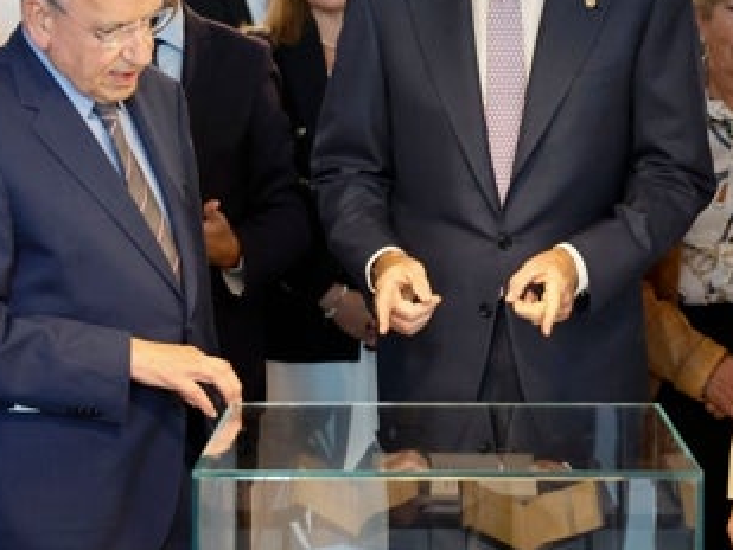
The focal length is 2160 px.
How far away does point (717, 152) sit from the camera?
4.54 m

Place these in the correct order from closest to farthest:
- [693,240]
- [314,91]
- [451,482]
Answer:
[451,482]
[693,240]
[314,91]

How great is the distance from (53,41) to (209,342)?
1.87ft

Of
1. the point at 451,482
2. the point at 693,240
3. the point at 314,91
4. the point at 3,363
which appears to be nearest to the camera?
the point at 451,482

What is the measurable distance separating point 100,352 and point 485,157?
814 mm

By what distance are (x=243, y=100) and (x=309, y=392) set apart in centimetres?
104

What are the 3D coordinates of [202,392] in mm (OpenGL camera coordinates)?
(-247, -177, -3302)

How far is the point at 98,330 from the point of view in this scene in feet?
10.8

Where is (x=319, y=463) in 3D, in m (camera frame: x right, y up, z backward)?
(-0.05, -0.21, -2.37)

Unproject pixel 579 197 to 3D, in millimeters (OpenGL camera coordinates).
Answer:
(369, 133, -3721)

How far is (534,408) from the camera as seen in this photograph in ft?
8.77

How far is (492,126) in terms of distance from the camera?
3764mm

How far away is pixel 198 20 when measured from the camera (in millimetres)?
5060

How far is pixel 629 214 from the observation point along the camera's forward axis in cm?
364

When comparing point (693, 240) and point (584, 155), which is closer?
point (584, 155)

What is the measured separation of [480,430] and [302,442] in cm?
23

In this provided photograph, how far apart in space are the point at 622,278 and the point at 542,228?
0.59 ft

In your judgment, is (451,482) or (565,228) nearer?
(451,482)

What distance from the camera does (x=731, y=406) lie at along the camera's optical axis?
4.41 metres

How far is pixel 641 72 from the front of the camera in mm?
3724

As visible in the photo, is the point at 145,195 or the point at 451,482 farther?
the point at 145,195

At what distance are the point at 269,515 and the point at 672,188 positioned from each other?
5.05 feet

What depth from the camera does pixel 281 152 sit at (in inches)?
192
